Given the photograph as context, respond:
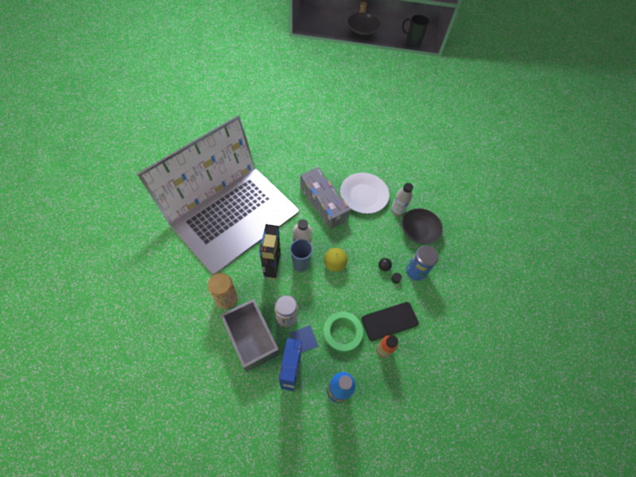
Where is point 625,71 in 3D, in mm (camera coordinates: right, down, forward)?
(1425, -776, 1735)

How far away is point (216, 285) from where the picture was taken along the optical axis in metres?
1.000

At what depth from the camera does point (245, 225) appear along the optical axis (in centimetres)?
121.8

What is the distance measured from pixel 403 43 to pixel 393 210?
928mm

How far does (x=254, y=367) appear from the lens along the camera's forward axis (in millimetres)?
1011

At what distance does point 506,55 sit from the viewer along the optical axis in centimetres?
174.1

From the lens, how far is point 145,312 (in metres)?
1.078

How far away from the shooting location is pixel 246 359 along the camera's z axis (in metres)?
1.028

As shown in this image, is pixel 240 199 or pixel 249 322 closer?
pixel 249 322

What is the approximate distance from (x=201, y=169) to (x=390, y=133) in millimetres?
740

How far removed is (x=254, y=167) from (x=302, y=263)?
0.436 m

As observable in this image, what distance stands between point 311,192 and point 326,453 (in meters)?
0.755

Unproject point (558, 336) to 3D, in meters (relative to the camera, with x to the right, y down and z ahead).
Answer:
(0.715, 0.292, 1.112)

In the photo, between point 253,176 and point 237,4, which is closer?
point 253,176

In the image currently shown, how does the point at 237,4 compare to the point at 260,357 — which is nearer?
the point at 260,357

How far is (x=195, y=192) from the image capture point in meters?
1.203

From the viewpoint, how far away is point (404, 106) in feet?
5.050

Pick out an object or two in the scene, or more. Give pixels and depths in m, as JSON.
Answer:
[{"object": "can", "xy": [422, 262], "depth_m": 1.069}, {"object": "phone", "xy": [389, 321], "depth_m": 1.097}, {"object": "box", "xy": [290, 364], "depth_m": 0.854}]
